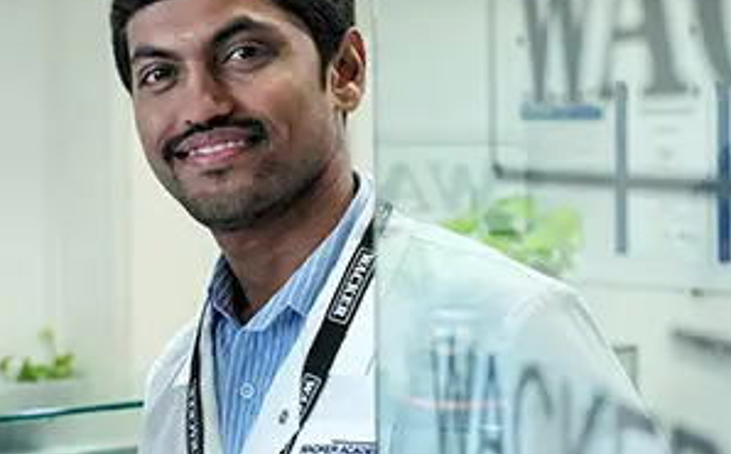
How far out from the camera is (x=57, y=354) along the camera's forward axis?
17.3ft

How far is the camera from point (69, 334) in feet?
17.2

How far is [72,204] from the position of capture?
5201mm

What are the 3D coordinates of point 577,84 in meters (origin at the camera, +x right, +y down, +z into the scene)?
(0.14, -0.09, 1.05)

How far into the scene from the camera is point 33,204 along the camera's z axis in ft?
17.3

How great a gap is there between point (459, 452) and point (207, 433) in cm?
70

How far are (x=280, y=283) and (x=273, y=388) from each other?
0.13 metres

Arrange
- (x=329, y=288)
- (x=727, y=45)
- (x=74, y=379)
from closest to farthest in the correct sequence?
(x=727, y=45), (x=329, y=288), (x=74, y=379)

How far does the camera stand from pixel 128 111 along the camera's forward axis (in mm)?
4932

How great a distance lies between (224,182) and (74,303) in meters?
3.59

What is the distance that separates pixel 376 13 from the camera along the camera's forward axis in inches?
48.0

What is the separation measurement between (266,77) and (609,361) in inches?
30.8

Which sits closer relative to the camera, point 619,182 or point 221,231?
point 619,182

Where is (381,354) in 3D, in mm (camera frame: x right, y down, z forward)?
(13, 104, 1295)

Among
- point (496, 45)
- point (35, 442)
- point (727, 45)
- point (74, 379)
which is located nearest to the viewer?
point (727, 45)

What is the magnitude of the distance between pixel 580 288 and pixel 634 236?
0.07 m

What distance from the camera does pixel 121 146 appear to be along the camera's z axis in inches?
195

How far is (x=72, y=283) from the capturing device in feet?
17.1

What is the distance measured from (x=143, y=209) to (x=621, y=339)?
400cm

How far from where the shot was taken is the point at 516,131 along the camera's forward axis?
1.10m

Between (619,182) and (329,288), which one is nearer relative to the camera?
(619,182)

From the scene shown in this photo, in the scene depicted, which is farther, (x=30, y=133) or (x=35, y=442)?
(x=30, y=133)

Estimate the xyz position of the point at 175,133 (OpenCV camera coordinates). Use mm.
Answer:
(-210, -103, 1741)
